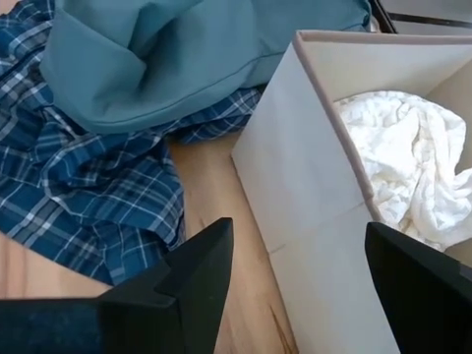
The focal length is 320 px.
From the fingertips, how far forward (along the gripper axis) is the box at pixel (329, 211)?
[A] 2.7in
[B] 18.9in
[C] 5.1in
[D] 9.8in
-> C
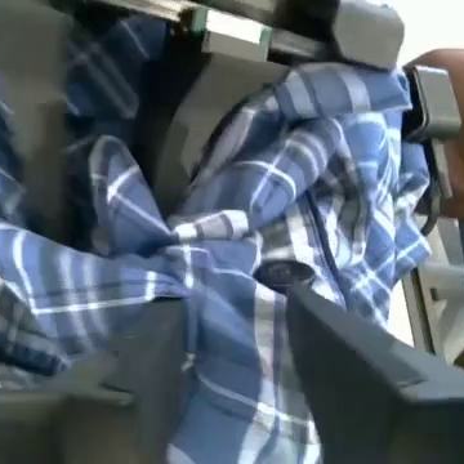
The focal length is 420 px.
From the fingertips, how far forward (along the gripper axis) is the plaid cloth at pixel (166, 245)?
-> 0.3in
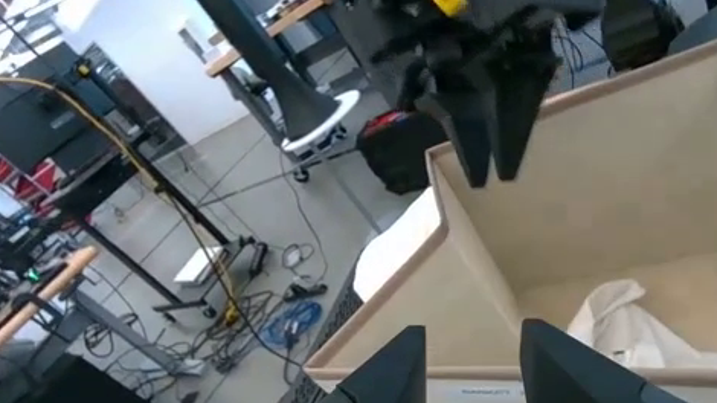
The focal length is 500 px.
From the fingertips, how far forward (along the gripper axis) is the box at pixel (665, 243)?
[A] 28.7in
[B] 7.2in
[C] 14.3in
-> C
